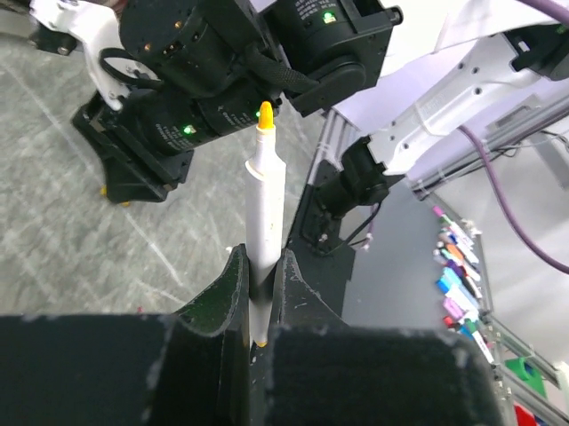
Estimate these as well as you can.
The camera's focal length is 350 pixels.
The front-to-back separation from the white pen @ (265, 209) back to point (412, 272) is 56.4 centimetres.
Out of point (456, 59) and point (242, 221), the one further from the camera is point (456, 59).
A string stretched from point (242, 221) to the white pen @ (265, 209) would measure 37.4 centimetres.
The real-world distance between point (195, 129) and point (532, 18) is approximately 27.7 centimetres.
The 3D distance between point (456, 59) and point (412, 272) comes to 42.1 centimetres.
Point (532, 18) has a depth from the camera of 27.0 centimetres.
